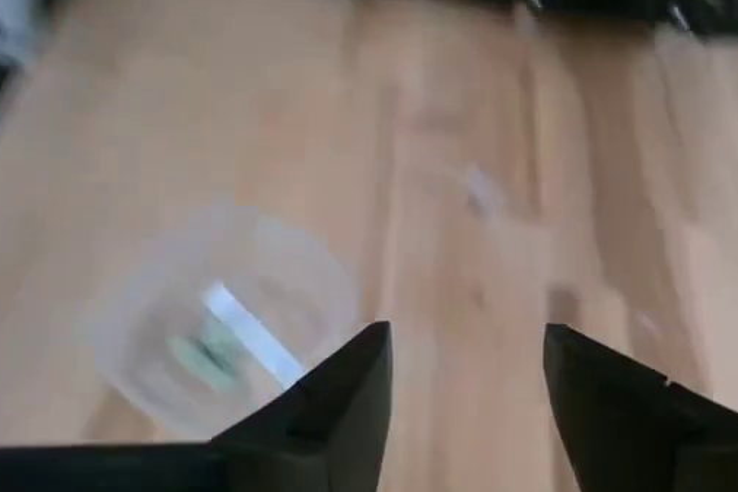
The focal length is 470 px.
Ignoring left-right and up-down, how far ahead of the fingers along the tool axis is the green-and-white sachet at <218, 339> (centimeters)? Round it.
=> Around 10 cm to go.
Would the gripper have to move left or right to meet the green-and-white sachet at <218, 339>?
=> It's left for the green-and-white sachet at <218, 339>.
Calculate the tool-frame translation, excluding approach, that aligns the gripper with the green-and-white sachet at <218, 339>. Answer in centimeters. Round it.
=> Move the gripper 11 cm to the left and 6 cm down.
